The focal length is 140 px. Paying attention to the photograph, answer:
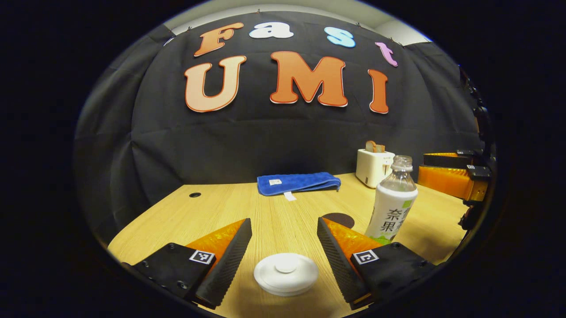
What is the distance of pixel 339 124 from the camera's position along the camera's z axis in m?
0.63

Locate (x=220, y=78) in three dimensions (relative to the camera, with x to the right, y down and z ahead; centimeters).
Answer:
(-28.7, -43.9, 49.9)

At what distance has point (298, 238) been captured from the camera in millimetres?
296

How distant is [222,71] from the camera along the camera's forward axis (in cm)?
48.5

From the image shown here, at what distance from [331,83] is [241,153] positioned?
57.0 cm

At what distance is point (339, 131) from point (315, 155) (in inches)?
7.29

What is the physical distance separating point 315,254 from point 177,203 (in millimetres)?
540

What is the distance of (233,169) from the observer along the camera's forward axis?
25.77 inches

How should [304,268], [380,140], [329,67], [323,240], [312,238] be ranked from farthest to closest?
[380,140] > [329,67] > [312,238] > [304,268] > [323,240]

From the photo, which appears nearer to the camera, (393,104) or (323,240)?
(323,240)

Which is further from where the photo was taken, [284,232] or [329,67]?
[329,67]

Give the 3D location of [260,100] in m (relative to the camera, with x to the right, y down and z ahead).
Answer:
(-0.100, -0.307, 0.558)

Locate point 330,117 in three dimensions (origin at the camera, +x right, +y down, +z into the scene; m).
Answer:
(0.227, -0.244, 0.615)

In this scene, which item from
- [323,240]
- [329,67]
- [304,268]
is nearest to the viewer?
[323,240]

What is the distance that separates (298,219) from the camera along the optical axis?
383 mm

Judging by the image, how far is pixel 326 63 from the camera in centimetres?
50.0

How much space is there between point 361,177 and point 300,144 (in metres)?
0.35

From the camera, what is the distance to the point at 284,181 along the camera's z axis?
63.6 centimetres

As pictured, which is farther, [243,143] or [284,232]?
[243,143]

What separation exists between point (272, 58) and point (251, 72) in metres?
0.12

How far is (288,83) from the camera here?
0.54 m

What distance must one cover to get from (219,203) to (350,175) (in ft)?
2.25

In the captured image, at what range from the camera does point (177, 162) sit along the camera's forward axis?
1.895 ft
